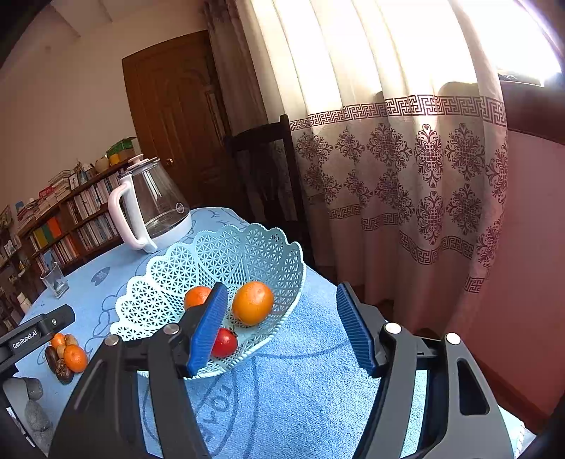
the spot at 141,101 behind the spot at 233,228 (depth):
40.4 inches
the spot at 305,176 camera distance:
42.4 inches
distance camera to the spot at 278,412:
4.5 inches
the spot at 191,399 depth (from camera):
5.2 inches
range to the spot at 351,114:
23.4 inches
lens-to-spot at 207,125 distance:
64.1 inches
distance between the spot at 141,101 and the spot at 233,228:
73.5 inches
